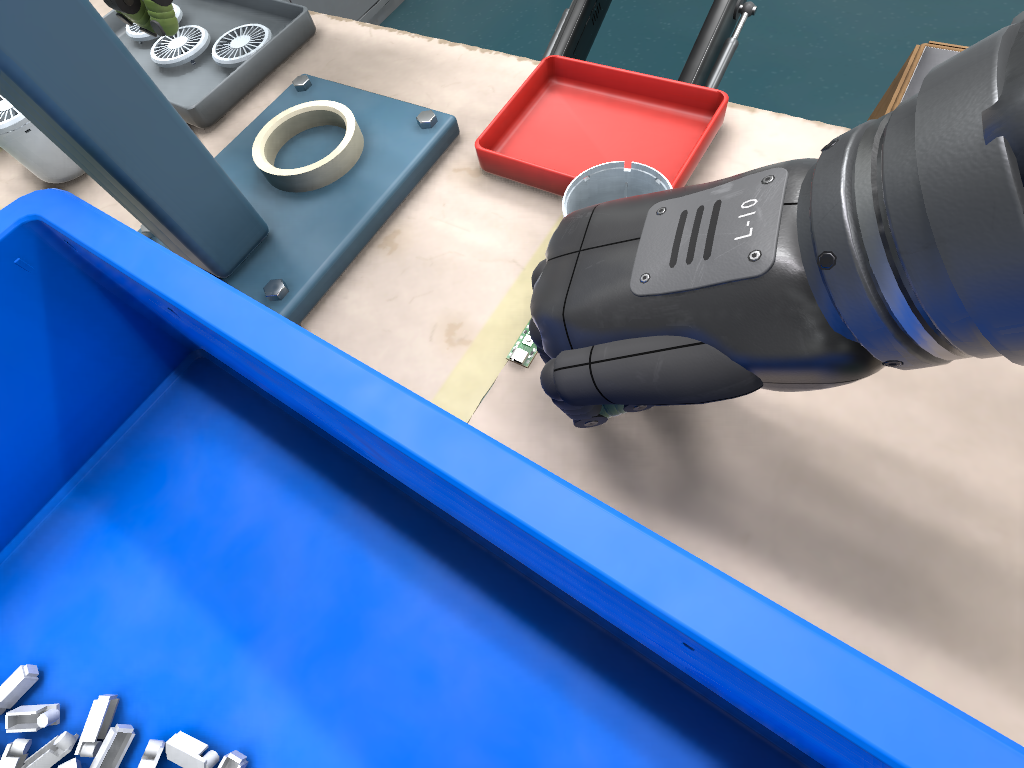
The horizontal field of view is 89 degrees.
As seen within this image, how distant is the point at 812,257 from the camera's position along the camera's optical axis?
0.383ft

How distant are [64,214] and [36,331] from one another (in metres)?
0.061

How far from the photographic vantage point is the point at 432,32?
177.2 cm

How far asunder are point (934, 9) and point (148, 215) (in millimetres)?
2030

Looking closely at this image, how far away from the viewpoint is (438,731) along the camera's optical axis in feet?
0.664

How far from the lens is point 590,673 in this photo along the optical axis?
0.667 feet

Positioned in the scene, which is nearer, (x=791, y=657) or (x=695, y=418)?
(x=791, y=657)

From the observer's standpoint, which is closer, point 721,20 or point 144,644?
point 144,644

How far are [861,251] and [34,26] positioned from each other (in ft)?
0.958

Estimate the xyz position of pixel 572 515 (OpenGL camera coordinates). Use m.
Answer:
(0.015, -0.032, -0.127)

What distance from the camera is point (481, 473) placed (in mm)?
135

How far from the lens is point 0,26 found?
191 mm

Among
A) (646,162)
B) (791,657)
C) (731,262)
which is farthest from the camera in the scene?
(646,162)

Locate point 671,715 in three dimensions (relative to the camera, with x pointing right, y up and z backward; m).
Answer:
(0.059, -0.123, -0.193)

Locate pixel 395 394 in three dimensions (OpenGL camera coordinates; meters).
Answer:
(-0.033, -0.003, -0.150)

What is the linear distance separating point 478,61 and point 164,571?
39.8cm

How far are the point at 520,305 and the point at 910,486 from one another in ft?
0.656

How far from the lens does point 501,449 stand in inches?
5.40

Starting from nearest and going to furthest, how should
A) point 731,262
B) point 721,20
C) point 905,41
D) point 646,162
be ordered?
point 731,262
point 646,162
point 721,20
point 905,41

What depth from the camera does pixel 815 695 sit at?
4.08 inches

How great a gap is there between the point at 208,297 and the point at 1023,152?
20.9 centimetres

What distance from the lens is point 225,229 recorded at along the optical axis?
0.979 ft

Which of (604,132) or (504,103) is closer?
(604,132)
